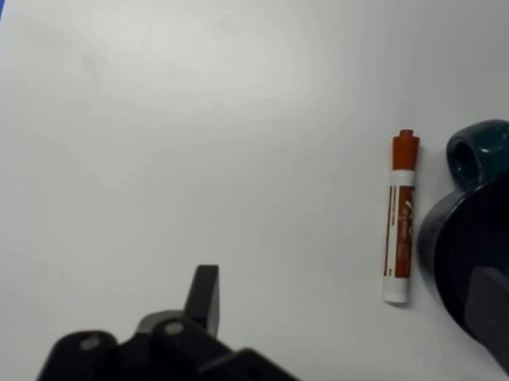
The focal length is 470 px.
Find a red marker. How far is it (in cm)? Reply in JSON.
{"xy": [400, 228], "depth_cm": 32.5}
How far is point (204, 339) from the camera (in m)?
0.112
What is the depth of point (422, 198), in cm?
33.2
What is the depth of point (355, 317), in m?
0.344
